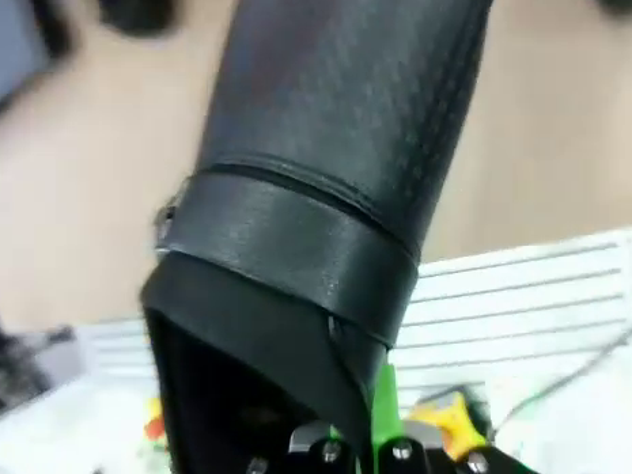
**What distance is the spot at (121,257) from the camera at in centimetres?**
Looks like 62.3 cm.

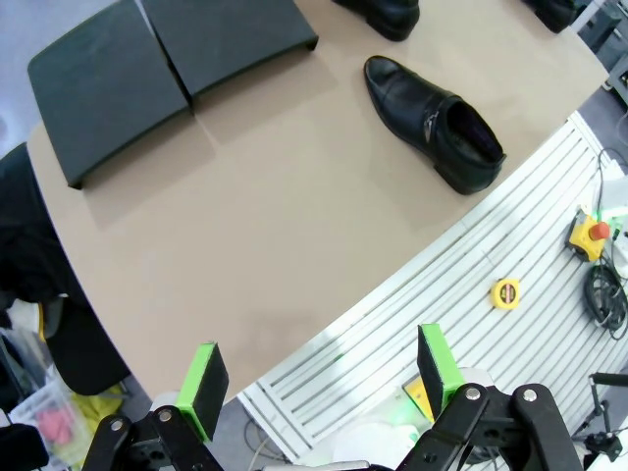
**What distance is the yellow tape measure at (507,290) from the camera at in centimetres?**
Looks like 62.0 cm.

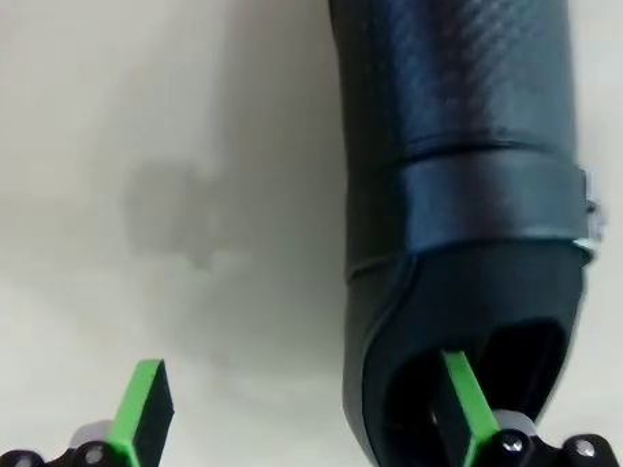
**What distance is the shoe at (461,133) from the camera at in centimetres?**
Looks like 11.1 cm.

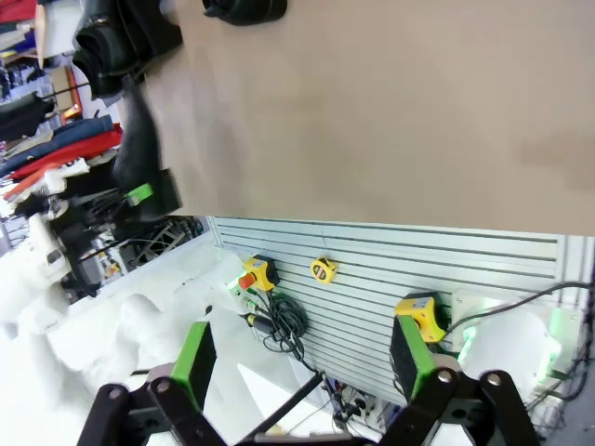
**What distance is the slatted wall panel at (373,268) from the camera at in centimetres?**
Looks like 67.5 cm.

